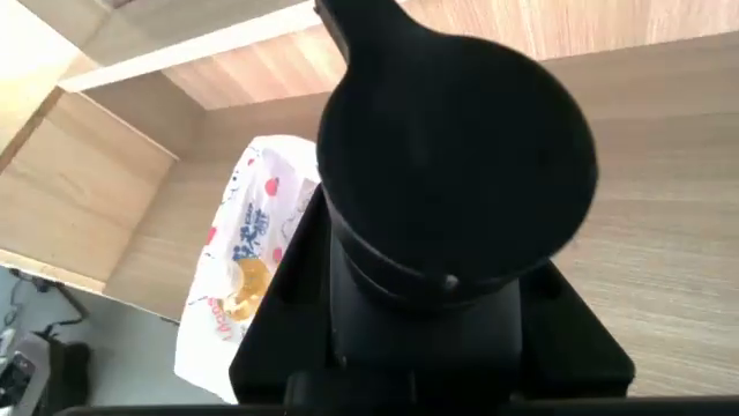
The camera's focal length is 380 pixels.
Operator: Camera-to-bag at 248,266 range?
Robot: 405 mm.
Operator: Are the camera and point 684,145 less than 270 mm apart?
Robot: No.
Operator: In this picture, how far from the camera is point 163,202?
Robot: 814 mm.
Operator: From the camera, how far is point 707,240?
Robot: 350 mm.
